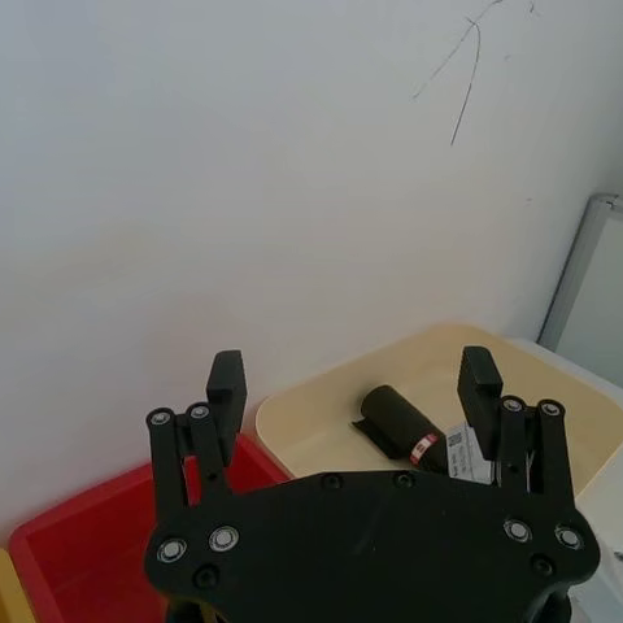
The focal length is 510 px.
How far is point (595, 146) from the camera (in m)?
0.770
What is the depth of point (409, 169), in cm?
48.8
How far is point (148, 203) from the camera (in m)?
0.322
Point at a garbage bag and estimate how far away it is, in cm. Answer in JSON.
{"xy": [396, 419], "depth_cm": 53.7}
